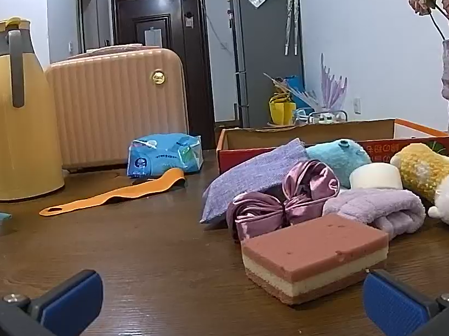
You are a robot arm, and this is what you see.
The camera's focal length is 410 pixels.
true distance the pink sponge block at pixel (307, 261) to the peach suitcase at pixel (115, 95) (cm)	63
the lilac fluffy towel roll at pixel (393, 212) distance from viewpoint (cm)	37
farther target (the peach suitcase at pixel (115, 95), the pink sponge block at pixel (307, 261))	peach suitcase
